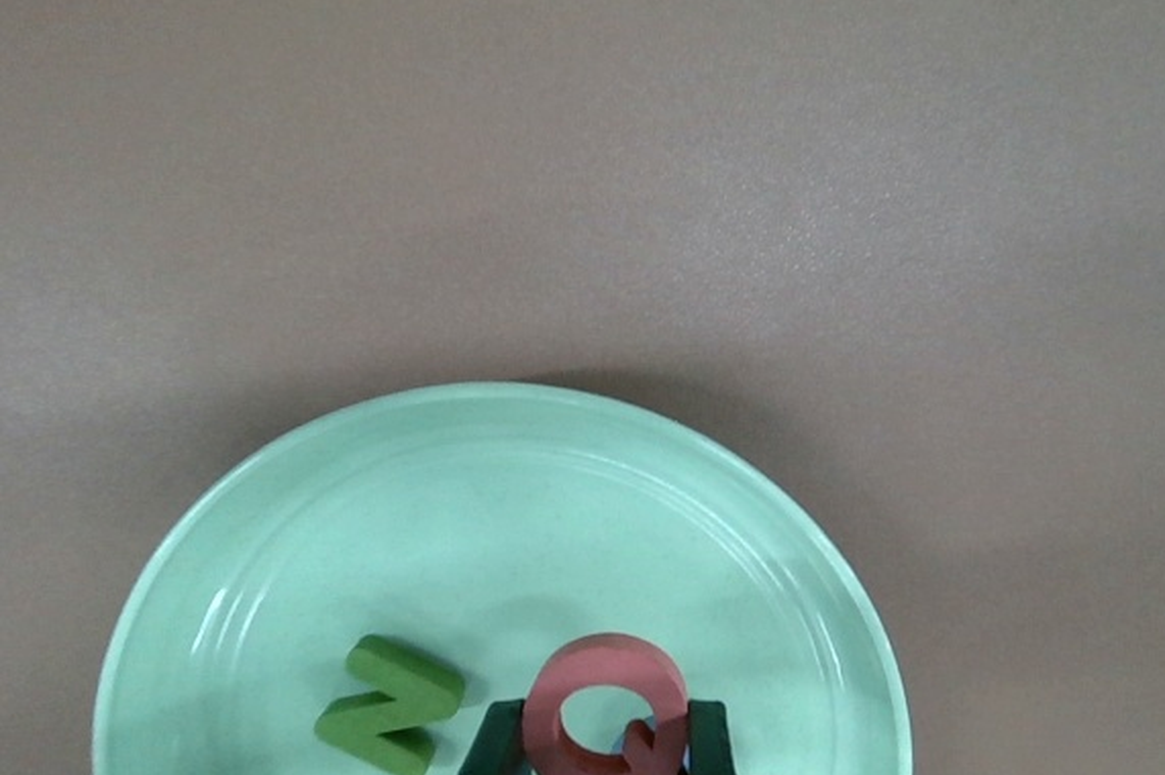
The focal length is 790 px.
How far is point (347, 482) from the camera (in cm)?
19.6
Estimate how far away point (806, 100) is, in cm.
18.8
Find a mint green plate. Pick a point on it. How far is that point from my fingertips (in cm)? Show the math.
Where the fingertips would meet: at (605, 743), depth ~ 16.4 cm
Mint green plate: at (486, 525), depth ~ 20.3 cm
Forward = object depth - fingertip depth = 20.3 - 16.4 = 3.9 cm
Right of the fingertips ~ -3.3 cm
Down from the fingertips ~ -4.2 cm
Distance = sqrt(forward**2 + right**2 + down**2) = sqrt(3.9**2 + (-3.3)**2 + (-4.2)**2) = 6.6 cm
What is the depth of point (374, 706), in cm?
20.5
